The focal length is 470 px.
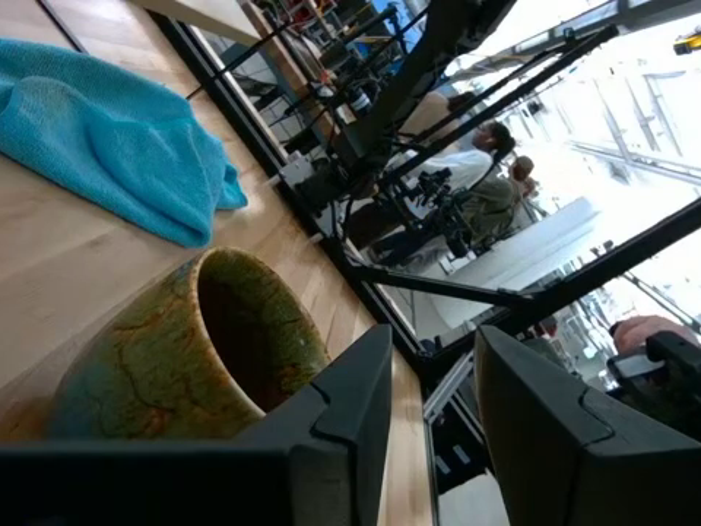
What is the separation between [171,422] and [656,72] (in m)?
4.692

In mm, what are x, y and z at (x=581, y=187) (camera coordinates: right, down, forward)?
(2502, -816, 4891)

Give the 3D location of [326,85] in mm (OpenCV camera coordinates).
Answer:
(-95, -730, 1967)

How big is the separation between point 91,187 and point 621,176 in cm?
527.1

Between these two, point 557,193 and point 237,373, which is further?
point 557,193

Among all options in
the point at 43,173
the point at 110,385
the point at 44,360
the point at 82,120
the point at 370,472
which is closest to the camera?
the point at 370,472

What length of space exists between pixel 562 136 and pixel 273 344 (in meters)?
5.660

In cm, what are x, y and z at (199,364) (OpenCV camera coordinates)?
(-5.5, 3.7, 18.0)

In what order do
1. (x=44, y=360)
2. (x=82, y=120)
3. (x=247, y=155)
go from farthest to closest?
1. (x=247, y=155)
2. (x=82, y=120)
3. (x=44, y=360)

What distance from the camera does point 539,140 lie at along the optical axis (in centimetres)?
527.7

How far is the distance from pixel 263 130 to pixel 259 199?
0.199 metres

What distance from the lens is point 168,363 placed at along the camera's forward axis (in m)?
0.184

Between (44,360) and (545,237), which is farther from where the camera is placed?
(545,237)

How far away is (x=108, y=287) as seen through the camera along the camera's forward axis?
0.324 meters

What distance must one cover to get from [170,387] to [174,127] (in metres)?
0.334

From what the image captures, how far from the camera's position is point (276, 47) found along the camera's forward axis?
5.738 ft

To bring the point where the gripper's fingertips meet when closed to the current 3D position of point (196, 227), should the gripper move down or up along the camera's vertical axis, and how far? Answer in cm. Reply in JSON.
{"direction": "up", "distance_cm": 5.1}

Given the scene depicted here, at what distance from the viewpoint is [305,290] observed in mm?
636

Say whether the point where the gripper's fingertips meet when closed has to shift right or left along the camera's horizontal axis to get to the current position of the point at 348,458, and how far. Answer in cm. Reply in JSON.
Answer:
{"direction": "left", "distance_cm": 2.1}

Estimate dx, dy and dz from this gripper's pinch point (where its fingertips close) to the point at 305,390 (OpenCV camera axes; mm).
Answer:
(-28, 0, -34)

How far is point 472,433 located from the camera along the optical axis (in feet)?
2.868

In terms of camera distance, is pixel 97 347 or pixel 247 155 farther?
pixel 247 155

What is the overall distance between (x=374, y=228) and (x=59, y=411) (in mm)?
581

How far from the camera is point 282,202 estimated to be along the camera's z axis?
75.9 cm

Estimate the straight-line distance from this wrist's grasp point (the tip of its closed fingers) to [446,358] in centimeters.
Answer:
76.6

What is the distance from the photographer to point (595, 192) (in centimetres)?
477.6

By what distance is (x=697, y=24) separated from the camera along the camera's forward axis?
302.0 centimetres
